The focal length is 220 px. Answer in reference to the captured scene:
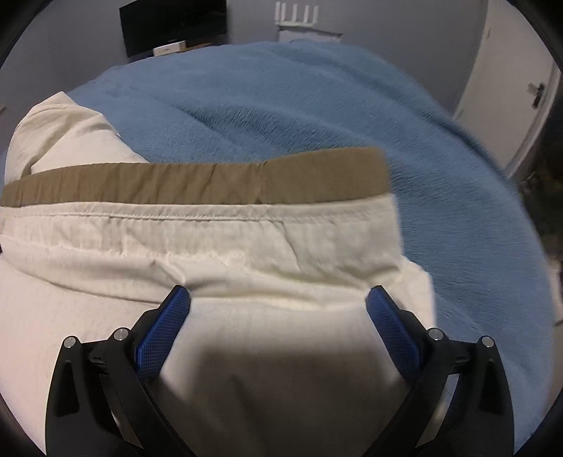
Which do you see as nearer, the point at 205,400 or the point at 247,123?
the point at 205,400

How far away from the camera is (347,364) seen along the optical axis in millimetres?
87

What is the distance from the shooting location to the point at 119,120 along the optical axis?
213 mm

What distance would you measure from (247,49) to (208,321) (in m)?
0.53

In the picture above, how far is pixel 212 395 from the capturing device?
0.07 metres

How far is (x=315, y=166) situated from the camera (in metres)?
0.11

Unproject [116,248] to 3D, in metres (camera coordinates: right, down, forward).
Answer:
(-0.100, 0.011, 0.105)

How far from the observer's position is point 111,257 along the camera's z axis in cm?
10.4

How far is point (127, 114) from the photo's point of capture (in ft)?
0.72

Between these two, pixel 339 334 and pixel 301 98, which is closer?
pixel 339 334

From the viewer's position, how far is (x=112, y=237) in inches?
4.08

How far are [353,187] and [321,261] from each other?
0.136 feet

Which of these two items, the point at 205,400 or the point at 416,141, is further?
the point at 416,141

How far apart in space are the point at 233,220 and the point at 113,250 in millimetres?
81

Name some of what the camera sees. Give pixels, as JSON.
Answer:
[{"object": "white door", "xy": [510, 91]}, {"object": "dark screen", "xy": [172, 25]}]

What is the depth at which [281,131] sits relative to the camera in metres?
0.17

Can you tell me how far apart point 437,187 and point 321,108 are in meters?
0.13

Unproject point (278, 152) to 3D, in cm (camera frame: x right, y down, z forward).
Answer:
(-0.2, -5.9, 15.8)
